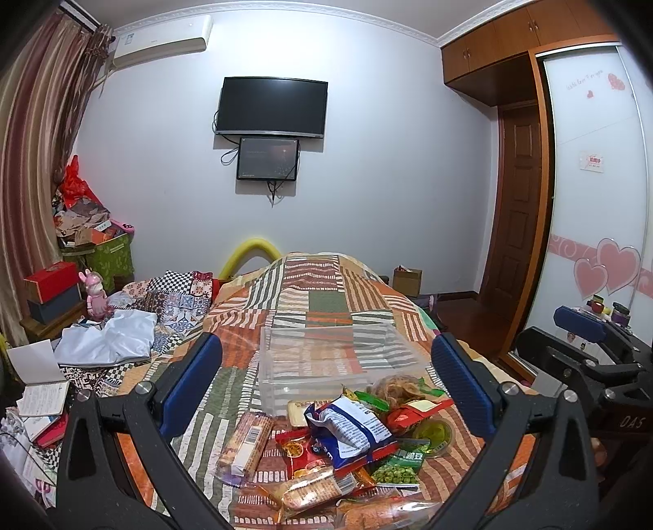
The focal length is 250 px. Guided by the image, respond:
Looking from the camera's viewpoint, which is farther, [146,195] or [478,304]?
[478,304]

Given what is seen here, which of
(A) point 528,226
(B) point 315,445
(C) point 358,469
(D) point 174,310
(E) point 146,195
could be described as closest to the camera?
(C) point 358,469

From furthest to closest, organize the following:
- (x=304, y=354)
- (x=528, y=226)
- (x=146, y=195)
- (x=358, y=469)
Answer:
(x=528, y=226), (x=146, y=195), (x=304, y=354), (x=358, y=469)

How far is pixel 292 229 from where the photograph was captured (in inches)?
68.34

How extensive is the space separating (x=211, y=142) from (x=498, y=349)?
2509 mm

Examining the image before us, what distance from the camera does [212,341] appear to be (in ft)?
0.319

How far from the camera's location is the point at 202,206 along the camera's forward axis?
1.542m

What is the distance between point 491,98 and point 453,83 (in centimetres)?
45.0

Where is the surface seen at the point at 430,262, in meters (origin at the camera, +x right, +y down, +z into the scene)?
(0.913, -0.006, 2.095)

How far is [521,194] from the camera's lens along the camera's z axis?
165.9cm

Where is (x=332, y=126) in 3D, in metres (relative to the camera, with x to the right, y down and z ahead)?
(0.034, -0.960, 1.583)

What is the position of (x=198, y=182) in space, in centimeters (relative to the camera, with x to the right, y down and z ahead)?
(-88.0, -55.0, 148.9)

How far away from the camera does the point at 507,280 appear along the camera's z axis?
185.5 centimetres

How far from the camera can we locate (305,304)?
0.690 m

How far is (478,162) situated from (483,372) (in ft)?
8.230

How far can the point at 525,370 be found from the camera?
103.4 cm

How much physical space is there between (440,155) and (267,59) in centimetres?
157.1

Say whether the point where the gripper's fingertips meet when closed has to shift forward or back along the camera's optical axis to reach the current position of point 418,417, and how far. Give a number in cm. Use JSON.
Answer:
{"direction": "forward", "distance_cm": 9.3}

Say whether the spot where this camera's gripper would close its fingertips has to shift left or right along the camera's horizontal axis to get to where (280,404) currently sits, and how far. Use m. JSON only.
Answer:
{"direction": "left", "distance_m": 0.064}

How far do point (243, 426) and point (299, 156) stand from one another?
1638 millimetres

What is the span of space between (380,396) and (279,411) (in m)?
0.143

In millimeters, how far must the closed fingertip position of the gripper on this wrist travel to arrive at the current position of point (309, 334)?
455

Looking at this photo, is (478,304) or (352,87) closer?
(352,87)

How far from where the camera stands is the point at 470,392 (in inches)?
2.74

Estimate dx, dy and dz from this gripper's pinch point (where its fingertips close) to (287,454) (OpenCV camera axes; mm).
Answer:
(-45, 177, 85)

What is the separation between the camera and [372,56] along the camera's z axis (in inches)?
57.27
